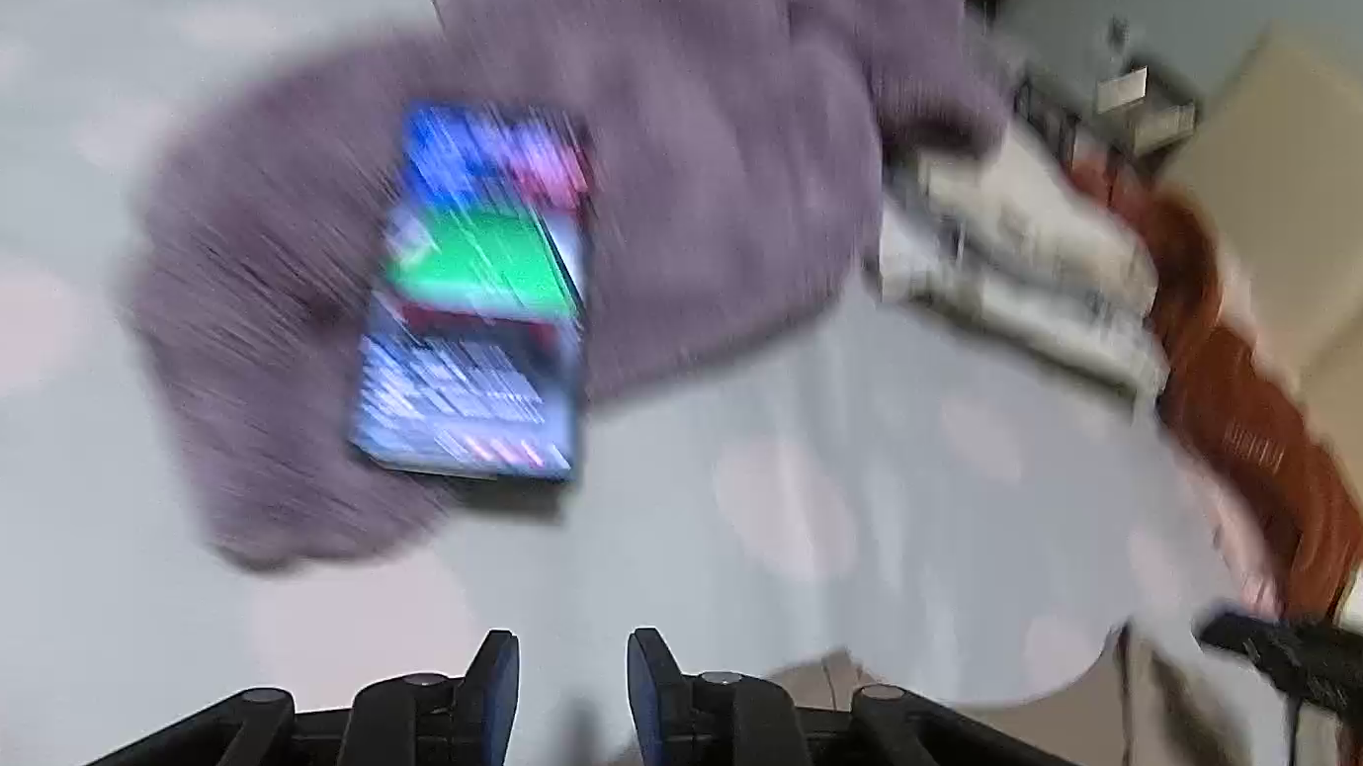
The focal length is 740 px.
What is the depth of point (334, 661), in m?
0.202
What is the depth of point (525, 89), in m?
0.293
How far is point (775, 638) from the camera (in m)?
0.258
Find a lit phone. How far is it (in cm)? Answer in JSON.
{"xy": [478, 288], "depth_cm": 25.5}
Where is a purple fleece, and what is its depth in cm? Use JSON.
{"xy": [676, 159], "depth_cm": 30.6}
